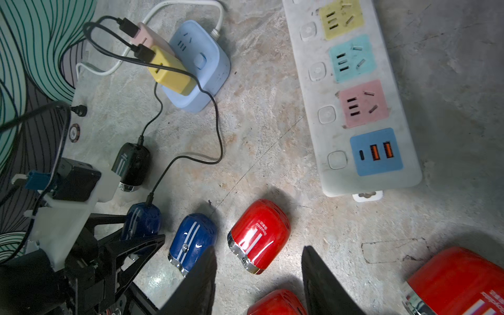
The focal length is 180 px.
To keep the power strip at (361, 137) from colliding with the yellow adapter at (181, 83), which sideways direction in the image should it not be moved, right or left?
left
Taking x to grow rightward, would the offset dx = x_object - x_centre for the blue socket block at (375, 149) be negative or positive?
positive
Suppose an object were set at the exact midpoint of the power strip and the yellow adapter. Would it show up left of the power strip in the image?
yes
